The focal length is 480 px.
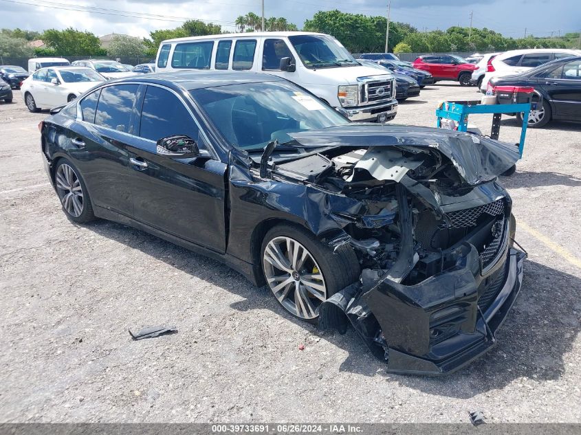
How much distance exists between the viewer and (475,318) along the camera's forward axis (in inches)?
114

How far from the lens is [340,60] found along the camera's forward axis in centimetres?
1072

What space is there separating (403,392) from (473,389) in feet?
1.34

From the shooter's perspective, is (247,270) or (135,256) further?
(135,256)

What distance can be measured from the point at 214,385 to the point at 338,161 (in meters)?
1.89

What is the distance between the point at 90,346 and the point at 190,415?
112 centimetres

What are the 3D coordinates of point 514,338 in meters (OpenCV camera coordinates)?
(1.53, 0.83, 3.24)

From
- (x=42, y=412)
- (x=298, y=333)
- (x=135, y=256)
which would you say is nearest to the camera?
(x=42, y=412)

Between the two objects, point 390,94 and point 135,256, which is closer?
point 135,256

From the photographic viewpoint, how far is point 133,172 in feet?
14.8

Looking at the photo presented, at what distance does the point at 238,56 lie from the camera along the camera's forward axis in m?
10.4

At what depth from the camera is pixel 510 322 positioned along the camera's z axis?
3428mm

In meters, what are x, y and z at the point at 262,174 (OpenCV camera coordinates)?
(-0.21, -0.32, 3.53)

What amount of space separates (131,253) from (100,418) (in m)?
2.39

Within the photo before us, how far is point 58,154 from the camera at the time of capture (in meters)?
5.48

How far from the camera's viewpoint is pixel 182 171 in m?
4.02

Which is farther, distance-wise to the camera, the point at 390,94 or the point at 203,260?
the point at 390,94

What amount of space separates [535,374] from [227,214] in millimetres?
2397

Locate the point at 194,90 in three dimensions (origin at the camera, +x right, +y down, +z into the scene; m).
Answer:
(-0.85, -1.12, 4.20)

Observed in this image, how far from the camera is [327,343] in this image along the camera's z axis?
330 centimetres

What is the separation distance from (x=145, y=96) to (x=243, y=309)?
7.35ft

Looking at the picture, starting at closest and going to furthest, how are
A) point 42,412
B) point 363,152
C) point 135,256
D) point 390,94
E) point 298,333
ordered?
point 42,412 < point 298,333 < point 363,152 < point 135,256 < point 390,94

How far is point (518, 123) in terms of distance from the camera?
1209 centimetres
